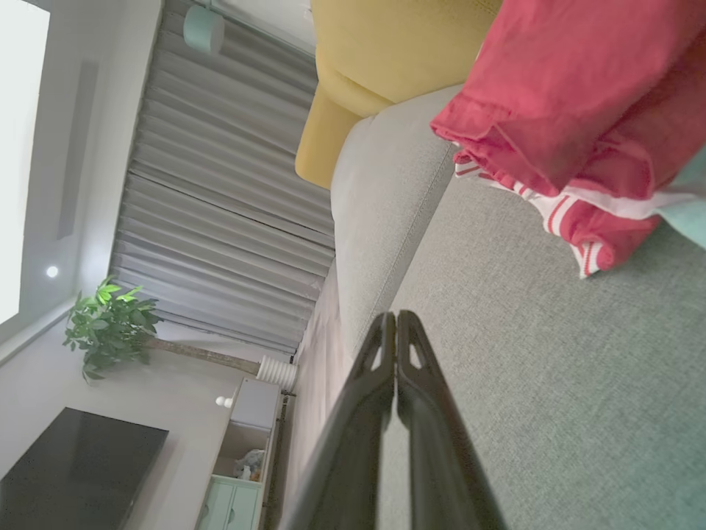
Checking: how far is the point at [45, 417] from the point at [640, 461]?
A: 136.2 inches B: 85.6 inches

A

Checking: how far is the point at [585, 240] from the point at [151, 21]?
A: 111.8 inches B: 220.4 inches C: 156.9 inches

C

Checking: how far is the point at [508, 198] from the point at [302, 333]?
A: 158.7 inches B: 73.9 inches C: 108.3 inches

A

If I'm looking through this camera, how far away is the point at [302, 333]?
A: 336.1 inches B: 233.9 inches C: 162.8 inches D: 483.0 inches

C

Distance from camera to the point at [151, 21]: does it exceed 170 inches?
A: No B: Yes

A

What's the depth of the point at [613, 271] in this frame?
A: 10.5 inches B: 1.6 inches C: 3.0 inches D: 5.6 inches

D

